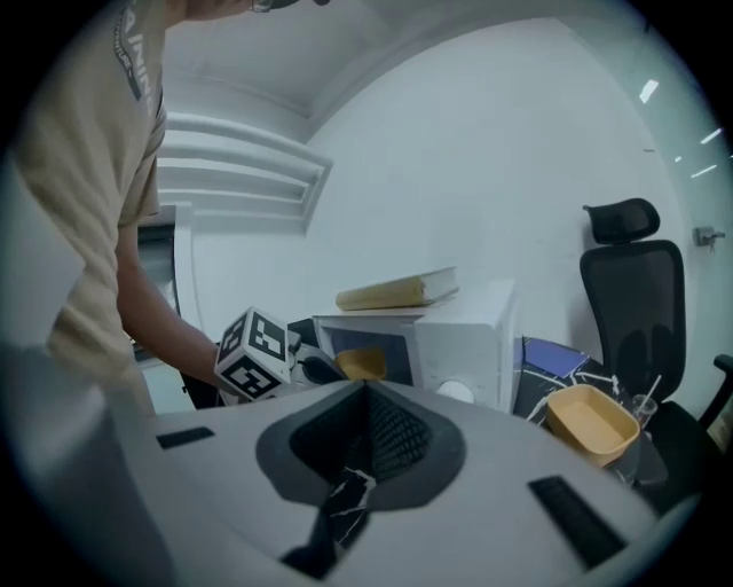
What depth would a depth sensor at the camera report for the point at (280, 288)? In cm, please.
Around 124.8 centimetres.

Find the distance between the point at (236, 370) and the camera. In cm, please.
Around 14.6 centimetres.

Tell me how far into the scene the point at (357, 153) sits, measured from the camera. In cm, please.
Around 94.9 centimetres.

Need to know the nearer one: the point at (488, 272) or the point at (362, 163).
The point at (488, 272).

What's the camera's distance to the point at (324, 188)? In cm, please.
Around 120.6 centimetres.

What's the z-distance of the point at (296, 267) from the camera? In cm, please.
Around 136.4 centimetres.

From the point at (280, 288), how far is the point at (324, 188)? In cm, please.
Around 85.1 centimetres.

